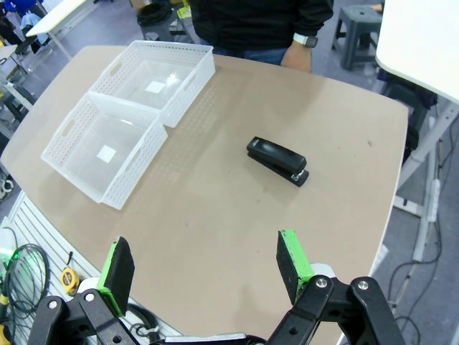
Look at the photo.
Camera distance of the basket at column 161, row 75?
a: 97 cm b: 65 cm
b: 65 cm
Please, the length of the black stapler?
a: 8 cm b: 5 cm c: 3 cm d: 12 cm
d: 12 cm
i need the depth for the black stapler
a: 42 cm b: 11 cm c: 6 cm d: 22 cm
a: 42 cm
